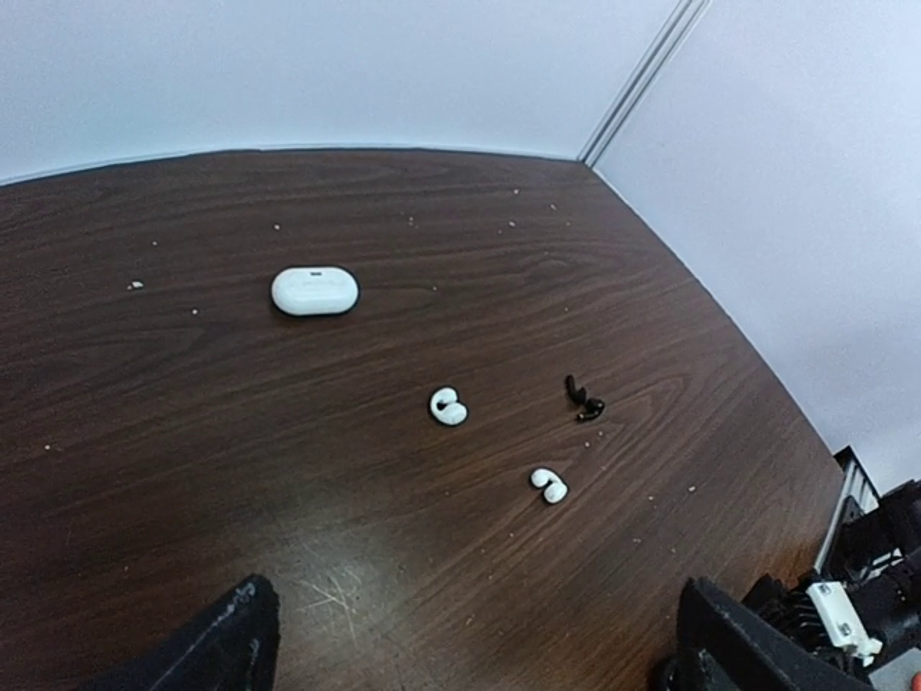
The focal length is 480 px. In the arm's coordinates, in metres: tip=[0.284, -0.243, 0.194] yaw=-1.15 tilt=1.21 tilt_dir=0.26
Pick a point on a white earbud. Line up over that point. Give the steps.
White earbud: at (446, 409)
Where the gripper would land: (340, 671)
Error right in the image: about 0.046 m
Error up in the image: about 0.184 m
Image right, in the arm's axes = (cos(yaw), sin(yaw)) = (cos(-1.15), sin(-1.15)) = (0.408, -0.913)
Image up, in the arm's axes = (-sin(yaw), cos(yaw)) = (0.913, 0.408)
Move = error right * image right + error up * image up = 0.046 * (0.408, -0.913) + 0.184 * (0.913, 0.408) = (0.187, 0.033) m
New position = tip + move = (0.284, -0.243) + (0.187, 0.033) = (0.471, -0.210) m
Length of the move = sqrt(0.187^2 + 0.033^2) = 0.190 m
Already lined up (within 0.02 m)? 0.190 >= 0.02, so no
